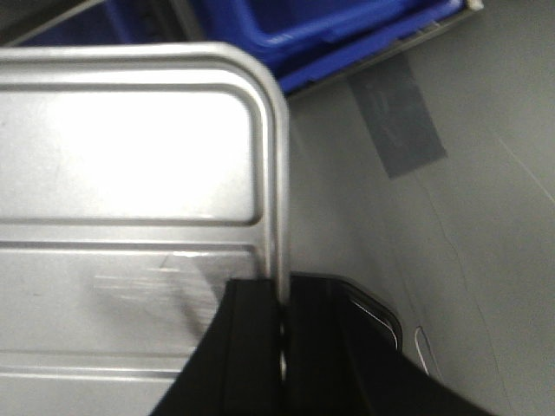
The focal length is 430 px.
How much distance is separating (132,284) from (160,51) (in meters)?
0.07

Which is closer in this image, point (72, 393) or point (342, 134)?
point (72, 393)

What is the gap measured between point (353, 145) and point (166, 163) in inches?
37.16

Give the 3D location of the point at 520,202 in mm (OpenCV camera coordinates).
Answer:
(520, 19, 923)

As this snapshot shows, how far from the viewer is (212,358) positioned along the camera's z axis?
8.2 centimetres

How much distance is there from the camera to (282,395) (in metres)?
0.08

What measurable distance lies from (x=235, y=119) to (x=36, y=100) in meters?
0.06

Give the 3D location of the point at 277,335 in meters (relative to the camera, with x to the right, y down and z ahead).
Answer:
(0.000, 0.030, 0.091)

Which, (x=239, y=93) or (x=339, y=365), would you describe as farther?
(x=239, y=93)

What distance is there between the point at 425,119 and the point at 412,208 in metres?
0.20

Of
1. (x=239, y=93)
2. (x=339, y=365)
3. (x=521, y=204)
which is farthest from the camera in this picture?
(x=521, y=204)

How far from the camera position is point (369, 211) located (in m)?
1.04

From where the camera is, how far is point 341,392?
0.08 metres

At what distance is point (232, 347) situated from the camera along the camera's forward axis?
0.281ft

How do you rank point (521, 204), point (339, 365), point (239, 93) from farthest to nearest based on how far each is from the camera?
point (521, 204) → point (239, 93) → point (339, 365)

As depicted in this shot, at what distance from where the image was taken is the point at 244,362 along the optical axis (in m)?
0.08

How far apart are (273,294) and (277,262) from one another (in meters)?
0.01

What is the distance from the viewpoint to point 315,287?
0.11 m

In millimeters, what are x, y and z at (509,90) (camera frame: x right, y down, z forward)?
(529, -235, 986)

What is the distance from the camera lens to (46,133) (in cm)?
12.2

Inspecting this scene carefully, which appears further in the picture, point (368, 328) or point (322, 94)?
point (322, 94)

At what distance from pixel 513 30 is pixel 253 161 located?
3.735 feet

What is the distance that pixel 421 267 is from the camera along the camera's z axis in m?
0.97
